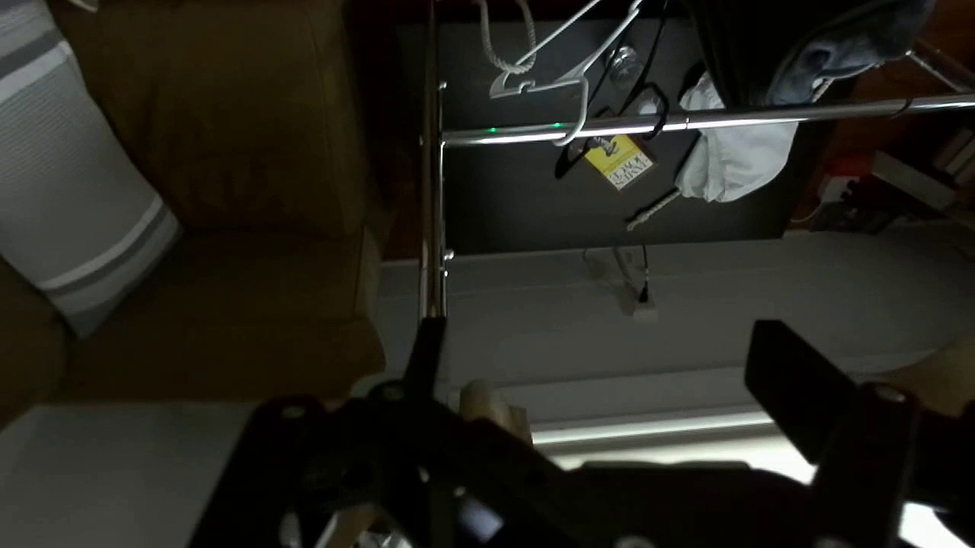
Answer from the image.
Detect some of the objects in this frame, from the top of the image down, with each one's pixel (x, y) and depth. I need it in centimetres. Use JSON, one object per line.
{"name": "dark clothing", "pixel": [758, 52], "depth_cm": 86.9}
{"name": "white plastic hanger", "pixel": [499, 88], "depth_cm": 106.6}
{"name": "brown sofa", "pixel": [244, 116], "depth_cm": 107.0}
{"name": "yellow card", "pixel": [627, 161], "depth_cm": 120.0}
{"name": "gray striped pillow", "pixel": [78, 221], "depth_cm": 104.5}
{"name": "metal clothes rack", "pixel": [435, 257], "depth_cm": 52.4}

